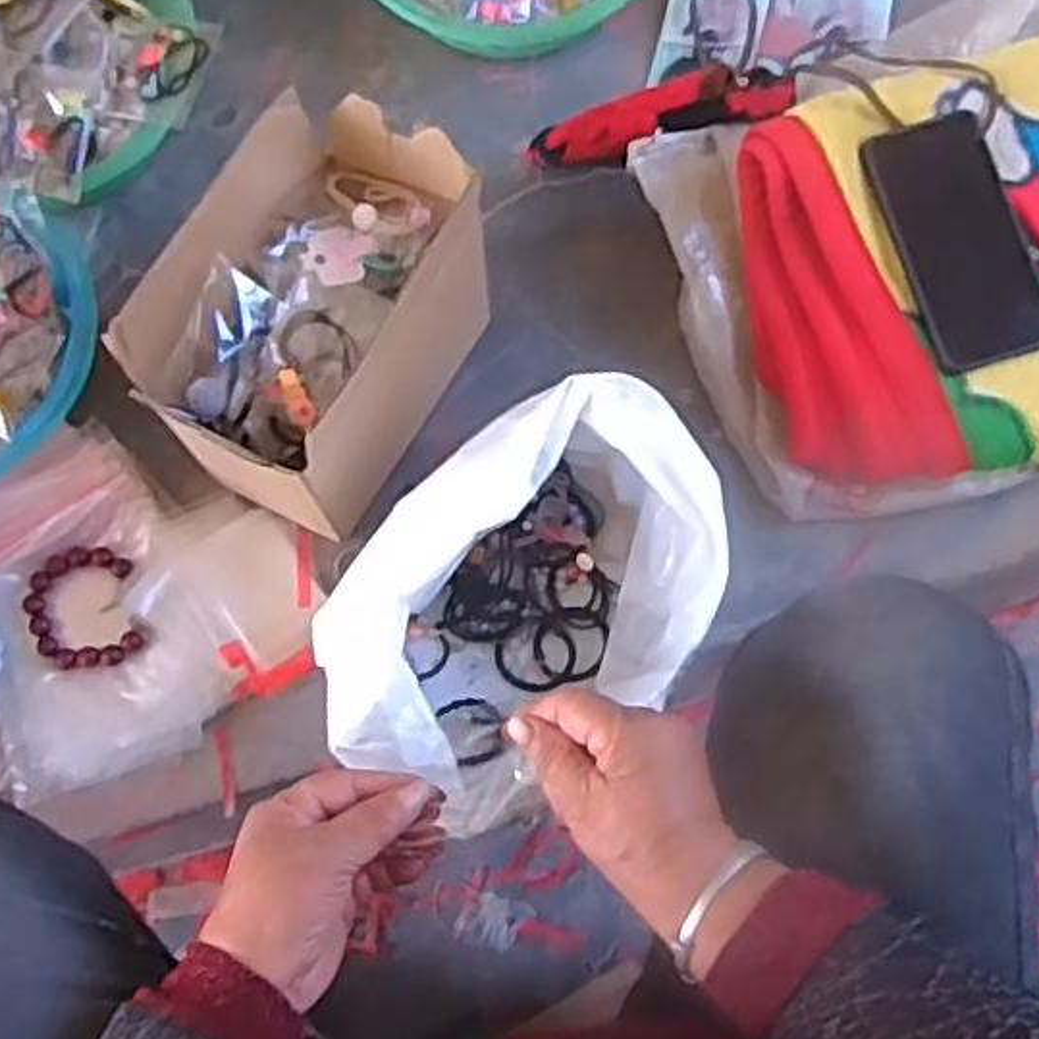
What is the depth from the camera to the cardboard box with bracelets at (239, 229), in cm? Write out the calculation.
Opposite edges: (438, 128), (207, 474)
True span parallel to the image plane ≈ 26.0 cm
Span in pixels = √((438 - 207)² + (474 - 128)²) = 416 px
Focal length ≈ 1080 px
Depth = focal length × true span / span in pixels = 1080 × 26.0 / 416 = 67.5 cm
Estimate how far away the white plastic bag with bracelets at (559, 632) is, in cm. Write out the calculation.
Opposite edges: (333, 759), (713, 464)
True span parallel to the image plane ≈ 29.3 cm
Span in pixels = √((713 - 333)² + (759 - 464)²) = 481 px
Depth = focal length × true span / span in pixels = 1080 × 29.3 / 481 = 65.8 cm
